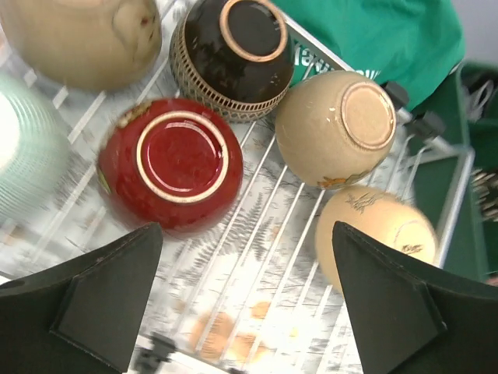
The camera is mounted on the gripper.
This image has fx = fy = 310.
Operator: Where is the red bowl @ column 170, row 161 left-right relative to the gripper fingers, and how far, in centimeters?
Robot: left 4.9 cm
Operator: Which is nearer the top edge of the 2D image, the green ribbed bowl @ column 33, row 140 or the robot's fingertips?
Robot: the green ribbed bowl @ column 33, row 140
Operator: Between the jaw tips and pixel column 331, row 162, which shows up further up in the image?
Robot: pixel column 331, row 162
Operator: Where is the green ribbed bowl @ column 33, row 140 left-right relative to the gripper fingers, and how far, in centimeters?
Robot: left 13.6 cm
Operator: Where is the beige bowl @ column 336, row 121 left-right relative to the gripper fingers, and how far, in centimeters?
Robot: right 7.0 cm
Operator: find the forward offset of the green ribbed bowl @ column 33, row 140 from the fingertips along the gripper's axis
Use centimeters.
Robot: 6.6 cm
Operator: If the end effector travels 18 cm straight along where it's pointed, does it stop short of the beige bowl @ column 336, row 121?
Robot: no
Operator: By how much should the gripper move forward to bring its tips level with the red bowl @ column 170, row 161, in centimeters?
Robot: 5.6 cm
